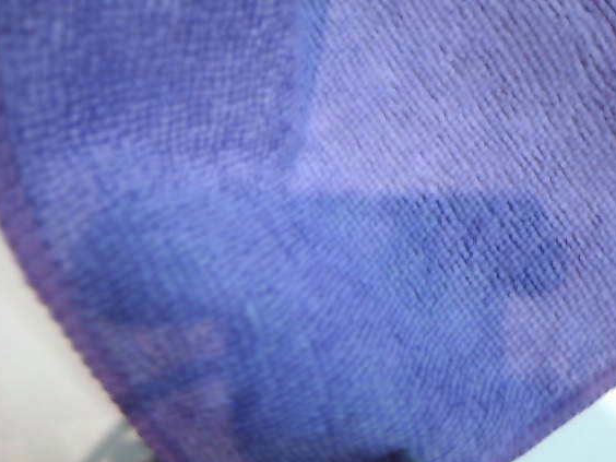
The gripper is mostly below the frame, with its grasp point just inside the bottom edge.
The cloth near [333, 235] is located 5 cm from the end effector's fingertips.
